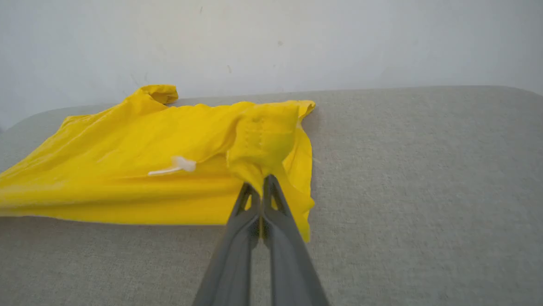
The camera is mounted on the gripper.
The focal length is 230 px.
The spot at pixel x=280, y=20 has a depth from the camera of 0.453 m.
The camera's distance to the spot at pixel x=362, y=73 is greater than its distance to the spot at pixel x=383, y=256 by 0.334 m.
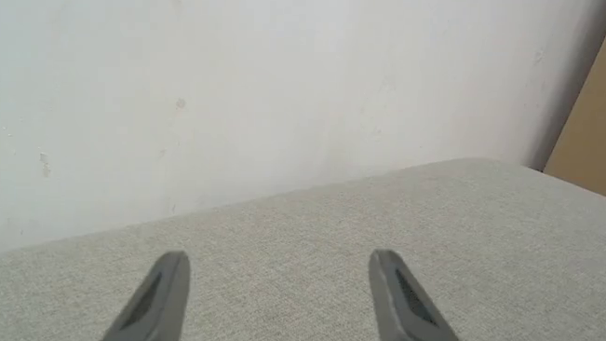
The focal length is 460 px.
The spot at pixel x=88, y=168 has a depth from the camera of 0.410 m.
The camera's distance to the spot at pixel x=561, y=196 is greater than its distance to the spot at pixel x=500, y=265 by 0.140 m.
